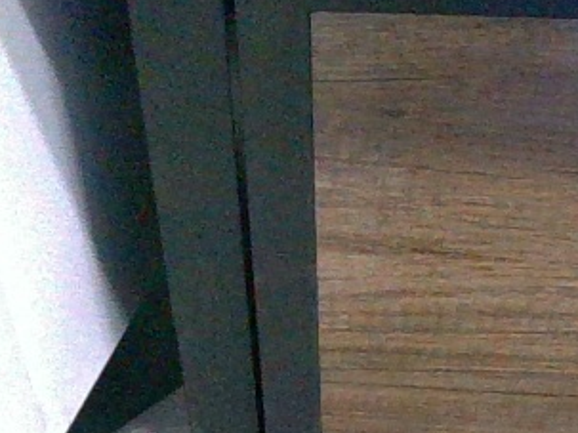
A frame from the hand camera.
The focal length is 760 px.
Work out how far pixel x=176, y=161 is from the camera's viewpoint. Measure in centimeters.
33.7

which is deeper pixel x=144, y=79 or pixel x=300, y=367
pixel x=300, y=367

distance from camera to pixel x=540, y=174? Measure in centimeters.
32.0

Please report the distance between the lens and pixel x=353, y=241. Measure in centimeters.
34.7

Looking at this photo, is pixel x=502, y=54 or pixel x=481, y=298 farther from where the picture was taken?
pixel x=481, y=298

In three-dimensional space, how far apart are pixel x=176, y=161 and pixel x=300, y=367? Measure in centimeters.
12.2

What's the distance between pixel x=540, y=174 and pixel x=144, y=79? Measure in centimeters.
16.8

